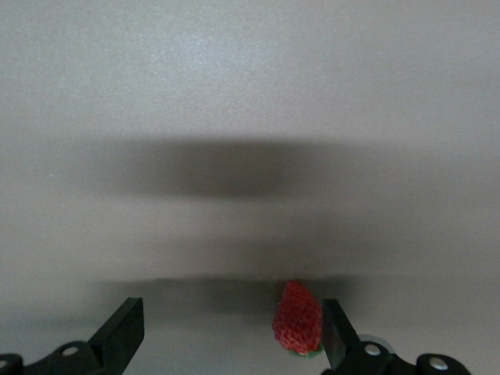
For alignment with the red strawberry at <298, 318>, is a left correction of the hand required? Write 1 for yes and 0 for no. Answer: 0
